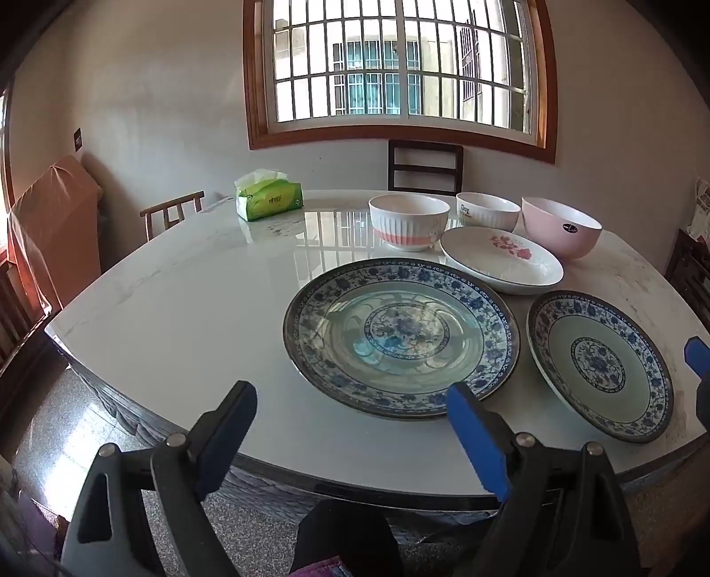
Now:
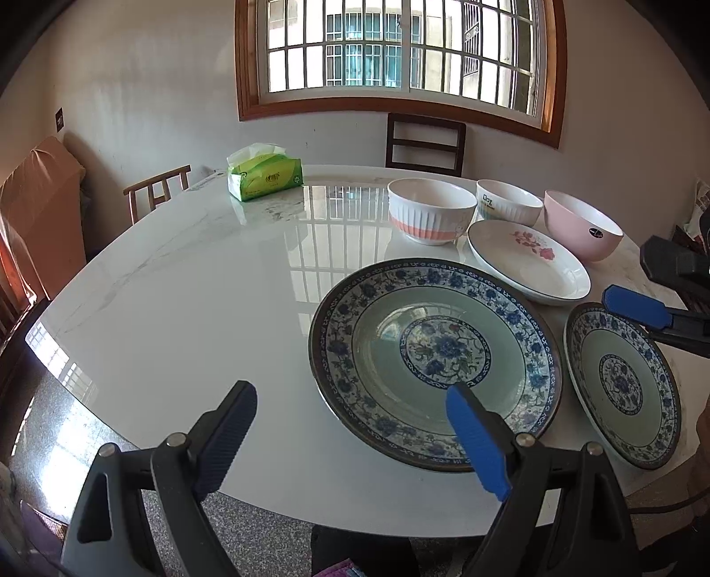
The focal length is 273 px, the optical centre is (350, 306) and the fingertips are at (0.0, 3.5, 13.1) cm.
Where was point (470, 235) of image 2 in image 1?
[442, 239]
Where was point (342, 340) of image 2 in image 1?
[315, 320]
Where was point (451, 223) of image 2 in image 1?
[423, 228]
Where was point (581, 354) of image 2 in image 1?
[549, 335]
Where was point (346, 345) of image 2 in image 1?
[318, 324]
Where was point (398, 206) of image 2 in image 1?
[376, 216]
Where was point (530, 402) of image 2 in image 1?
[484, 371]
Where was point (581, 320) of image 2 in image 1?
[551, 305]
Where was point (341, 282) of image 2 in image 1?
[319, 276]
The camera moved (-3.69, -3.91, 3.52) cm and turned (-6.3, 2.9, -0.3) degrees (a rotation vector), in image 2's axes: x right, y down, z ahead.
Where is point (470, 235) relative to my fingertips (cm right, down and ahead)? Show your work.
Match in image 1: (442, 239)
Lens distortion: too large to triangulate
Estimated depth: about 28.6 cm
Right of the camera: about 13.9 cm
Down from the camera: about -8.2 cm
Offset = (right, down, depth) - fingertips = (13.9, -8.2, 28.6) - (0.0, 3.5, 13.1) = (13.9, -11.7, 15.5) cm
Between the fingers? no
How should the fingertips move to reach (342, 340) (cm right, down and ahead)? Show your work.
Match in image 1: (315, 320)
Lens distortion: small
With the camera's turn undone = (315, 320) rotated by (6.3, -2.9, 0.3) degrees = (301, 290)
Shift in y = 290 - 340 = -50 px
Pixels from centre = 290 - 306 = -16 px
Depth = (focal length * move down - pixels from centre * move ahead) / shift = (273 * (-3.91) - (-16) * 3.52) / (-50) = (-1067.43 - (-56.32)) / (-50) = -1011.11 / (-50) = 20.2 cm
Right of the camera = (x - centre x) * depth / focal length = (342 - 350) * 20.2 / 273 = -0.6 cm
Down from the camera = (y - centre y) * depth / focal length = (340 - 306) * 20.2 / 273 = 2.5 cm
Offset = (right, down, depth) - fingertips = (-0.6, 2.5, 20.2) - (0.0, 3.5, 13.1) = (-0.6, -1.0, 7.1) cm
Between the fingers? no
